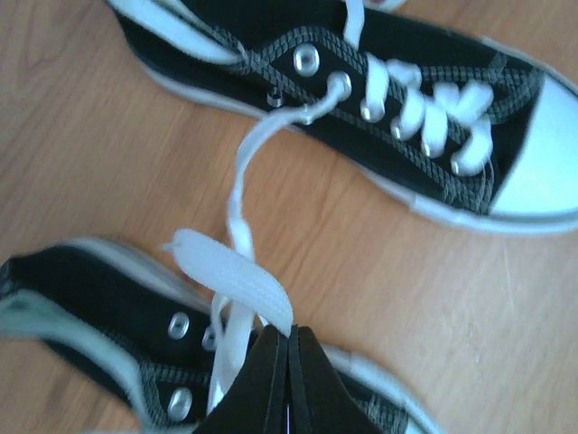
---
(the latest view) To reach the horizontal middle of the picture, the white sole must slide right.
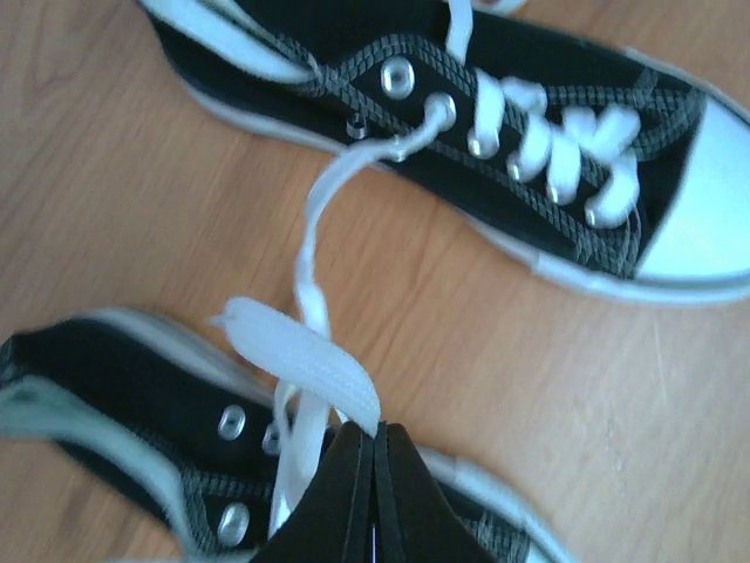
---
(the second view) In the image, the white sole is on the left.
